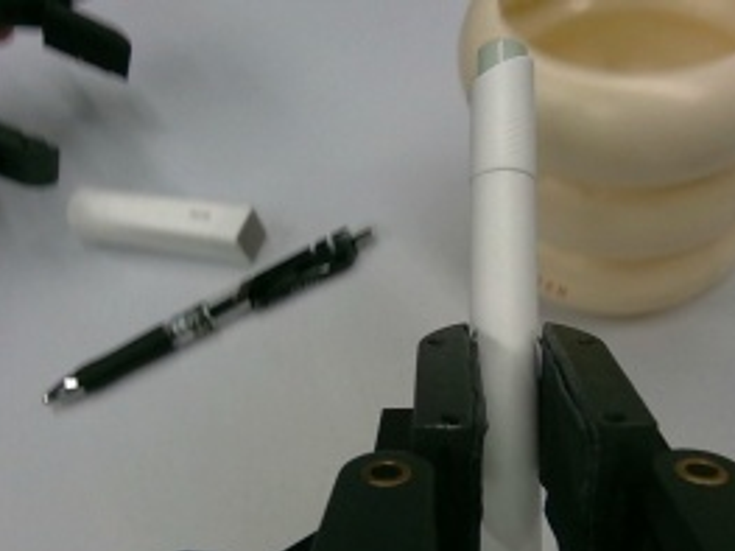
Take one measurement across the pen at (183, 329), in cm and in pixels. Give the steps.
Real size: about 14.5 cm
Edge pixels: (42, 400), (370, 236)
Size in pixels = sqrt((370 - 42)^2 + (400 - 236)^2) = 367 px
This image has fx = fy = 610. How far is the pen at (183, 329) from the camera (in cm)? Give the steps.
Distance = focal length * real size / size in pixels = 610 * 14.5 / 367 = 24.1 cm
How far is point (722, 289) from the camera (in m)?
0.228
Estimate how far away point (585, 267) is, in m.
0.202
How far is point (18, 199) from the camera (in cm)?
31.6
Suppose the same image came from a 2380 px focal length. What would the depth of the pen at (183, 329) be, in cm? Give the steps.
Distance = focal length * real size / size in pixels = 2380 * 14.5 / 367 = 94.0 cm
